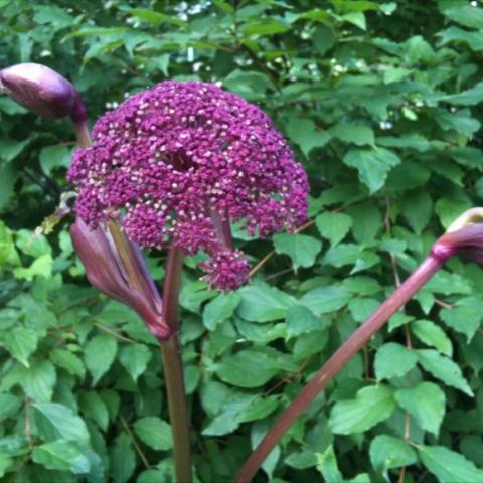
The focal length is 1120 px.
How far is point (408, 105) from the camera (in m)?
1.010
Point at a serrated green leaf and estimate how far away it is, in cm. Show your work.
Location: (362, 411)
Edge pixels: (330, 427), (393, 394)
Size in pixels = sqrt((393 - 330)^2 + (427 - 394)^2) = 71 px
Real size ≈ 5.1 cm
Distance = focal length * real size / size in pixels = 1120 * 5.1 / 71 = 80.5 cm
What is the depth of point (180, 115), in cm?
68.1
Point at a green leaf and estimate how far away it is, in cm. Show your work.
Location: (248, 368)
Edge pixels: (214, 370), (279, 365)
Size in pixels = sqrt((279 - 214)^2 + (370 - 365)^2) = 65 px
Real size ≈ 5.1 cm
Distance = focal length * real size / size in pixels = 1120 * 5.1 / 65 = 87.9 cm
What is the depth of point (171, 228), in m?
0.673
